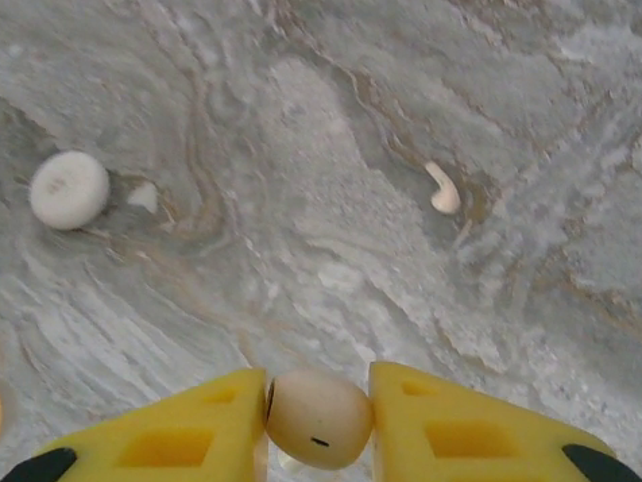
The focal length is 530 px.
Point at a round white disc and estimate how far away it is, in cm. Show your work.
Pixel: (69, 189)
Endpoints: (28, 191), (109, 191)
Span in pixels = 109 - 28 = 81 px
Physical span ≈ 5.0 cm
Depth = focal length · physical span / span in pixels = 530 · 5.0 / 81 = 32.7 cm
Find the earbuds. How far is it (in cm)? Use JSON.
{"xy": [318, 419], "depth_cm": 8.6}
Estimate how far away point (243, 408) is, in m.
0.07
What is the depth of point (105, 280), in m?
0.31
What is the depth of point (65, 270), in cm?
31.8
